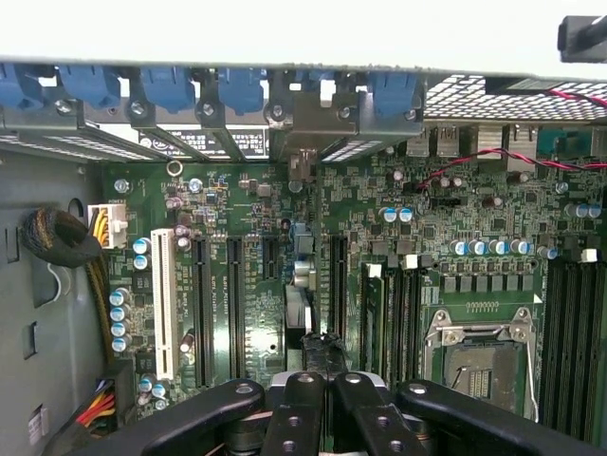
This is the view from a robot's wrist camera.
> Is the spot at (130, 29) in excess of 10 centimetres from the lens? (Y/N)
N
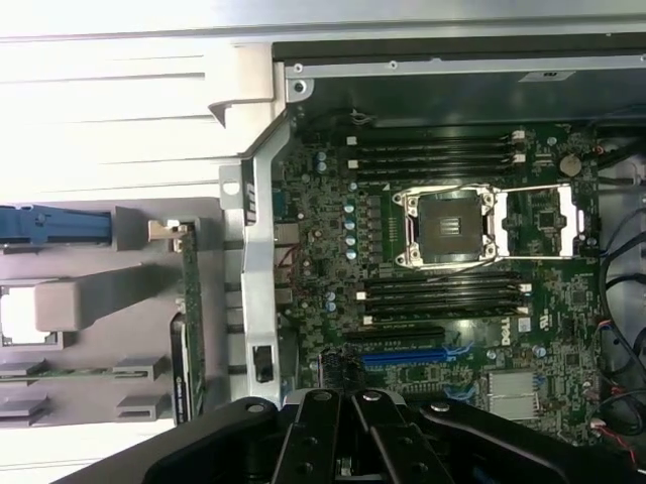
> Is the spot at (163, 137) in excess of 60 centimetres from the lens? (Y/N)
N
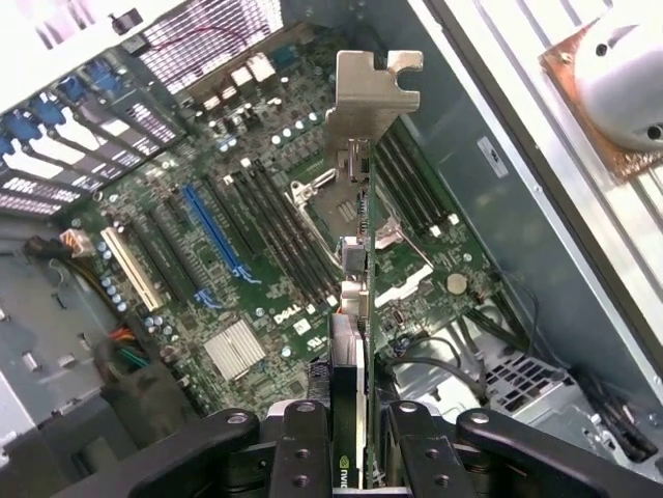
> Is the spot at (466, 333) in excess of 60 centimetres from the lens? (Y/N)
N
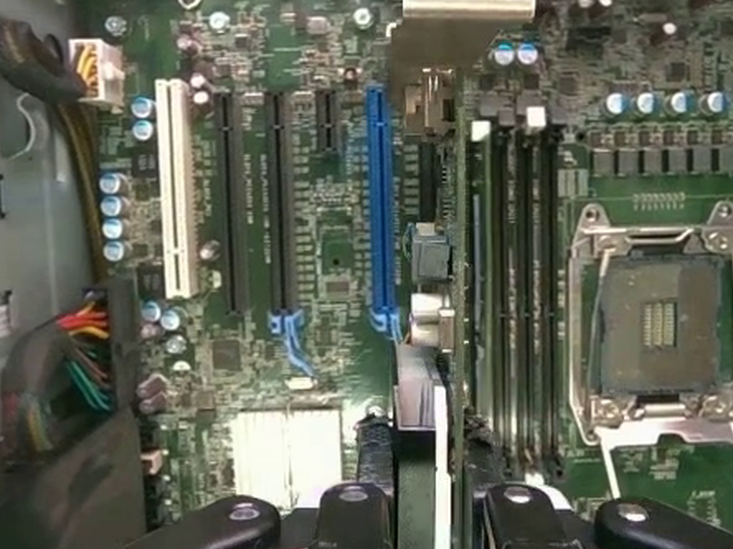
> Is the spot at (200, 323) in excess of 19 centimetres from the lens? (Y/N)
Y
